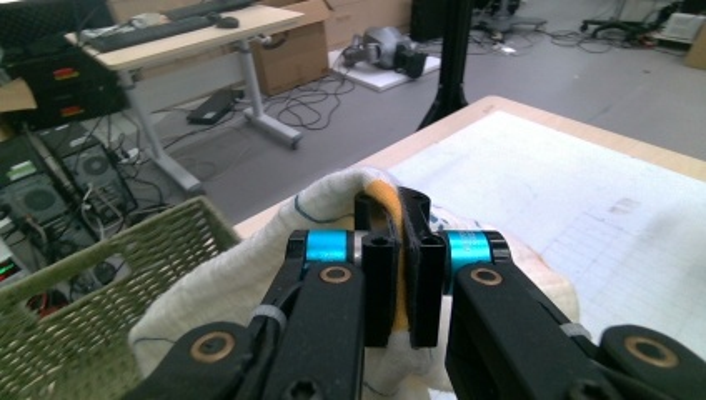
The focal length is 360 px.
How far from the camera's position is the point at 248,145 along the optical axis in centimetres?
195.4

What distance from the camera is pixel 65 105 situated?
2136mm

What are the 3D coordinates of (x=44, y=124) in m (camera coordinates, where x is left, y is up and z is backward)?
(1.767, 0.434, -2.048)

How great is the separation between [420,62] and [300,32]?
83.3 cm

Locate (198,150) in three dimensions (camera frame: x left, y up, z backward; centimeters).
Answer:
(82.8, 26.4, -193.4)

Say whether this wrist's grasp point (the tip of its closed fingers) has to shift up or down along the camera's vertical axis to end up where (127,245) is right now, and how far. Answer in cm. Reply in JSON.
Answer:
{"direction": "down", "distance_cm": 3.6}

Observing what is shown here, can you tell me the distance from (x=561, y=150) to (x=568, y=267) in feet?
0.918

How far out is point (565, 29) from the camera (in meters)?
3.310

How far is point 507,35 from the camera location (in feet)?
10.641

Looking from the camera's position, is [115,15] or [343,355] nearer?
[343,355]

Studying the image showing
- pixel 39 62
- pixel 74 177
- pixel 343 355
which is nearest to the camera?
pixel 343 355

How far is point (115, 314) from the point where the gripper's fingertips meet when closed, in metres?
0.373

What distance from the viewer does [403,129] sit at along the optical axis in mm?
2018

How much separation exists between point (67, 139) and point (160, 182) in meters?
0.395

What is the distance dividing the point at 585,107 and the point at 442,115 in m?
1.107

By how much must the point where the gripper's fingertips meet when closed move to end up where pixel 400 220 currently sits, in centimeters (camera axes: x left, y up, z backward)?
(-0.3, 0.2, 1.7)

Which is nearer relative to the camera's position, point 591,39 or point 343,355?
point 343,355

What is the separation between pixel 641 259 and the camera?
434 mm

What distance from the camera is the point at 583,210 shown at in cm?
50.6

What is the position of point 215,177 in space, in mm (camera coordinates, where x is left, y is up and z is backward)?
(661, 108, -1734)

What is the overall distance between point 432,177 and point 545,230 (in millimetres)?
182

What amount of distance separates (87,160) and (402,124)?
1.494 metres

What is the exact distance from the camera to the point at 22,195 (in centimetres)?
117.3

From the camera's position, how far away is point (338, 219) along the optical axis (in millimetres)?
130

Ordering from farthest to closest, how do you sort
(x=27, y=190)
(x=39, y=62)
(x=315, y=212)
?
(x=39, y=62)
(x=27, y=190)
(x=315, y=212)

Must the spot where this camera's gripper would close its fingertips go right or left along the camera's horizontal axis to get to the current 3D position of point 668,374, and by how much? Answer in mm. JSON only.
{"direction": "right", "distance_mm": 33}
